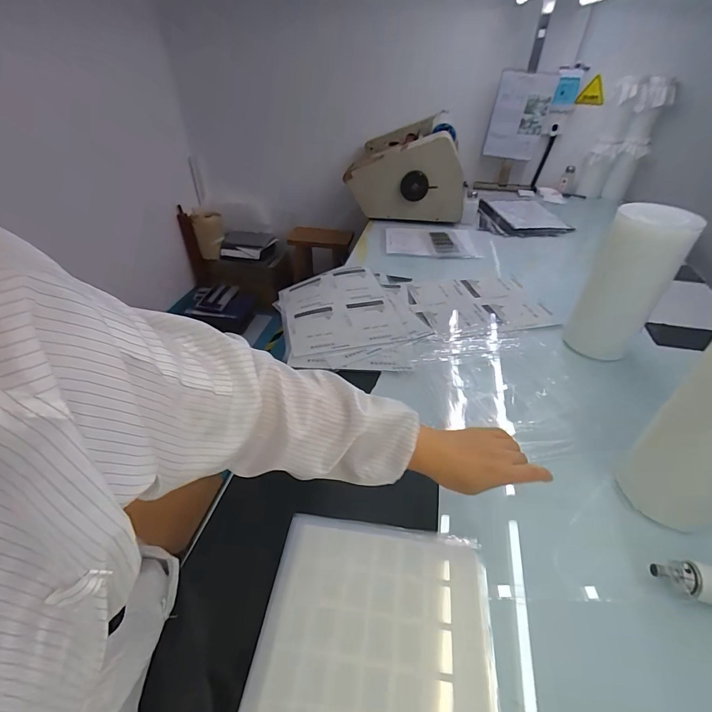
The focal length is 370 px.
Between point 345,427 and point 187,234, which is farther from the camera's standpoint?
point 187,234

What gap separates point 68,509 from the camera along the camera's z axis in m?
0.166

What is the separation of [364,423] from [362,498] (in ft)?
1.713

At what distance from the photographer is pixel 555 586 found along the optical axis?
0.458 metres

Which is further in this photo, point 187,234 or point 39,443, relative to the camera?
point 187,234

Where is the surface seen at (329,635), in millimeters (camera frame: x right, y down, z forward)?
(-28, 296, 394)

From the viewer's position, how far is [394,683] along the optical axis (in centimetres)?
36.6

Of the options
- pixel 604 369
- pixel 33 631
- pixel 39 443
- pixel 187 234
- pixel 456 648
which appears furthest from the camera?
pixel 187 234

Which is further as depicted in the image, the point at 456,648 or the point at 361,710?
the point at 456,648

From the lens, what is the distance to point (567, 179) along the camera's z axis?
6.002 feet

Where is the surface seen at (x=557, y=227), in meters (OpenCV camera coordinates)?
(0.792, -0.506, 1.468)

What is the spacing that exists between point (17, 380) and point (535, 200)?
1978 mm

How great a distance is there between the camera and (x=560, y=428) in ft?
2.195

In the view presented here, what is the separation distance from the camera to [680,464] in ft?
1.827

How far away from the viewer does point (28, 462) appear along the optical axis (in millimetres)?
152

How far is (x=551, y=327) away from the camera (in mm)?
919

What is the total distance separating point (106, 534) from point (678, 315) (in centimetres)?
150.9

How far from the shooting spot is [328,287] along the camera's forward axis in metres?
1.078

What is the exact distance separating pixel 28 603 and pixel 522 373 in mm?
786

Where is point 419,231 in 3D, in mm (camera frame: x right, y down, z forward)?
(244, -480, 1442)

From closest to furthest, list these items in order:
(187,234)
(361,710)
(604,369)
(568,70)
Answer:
(361,710), (604,369), (568,70), (187,234)

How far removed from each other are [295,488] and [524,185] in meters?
1.837

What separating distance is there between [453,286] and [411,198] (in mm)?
498
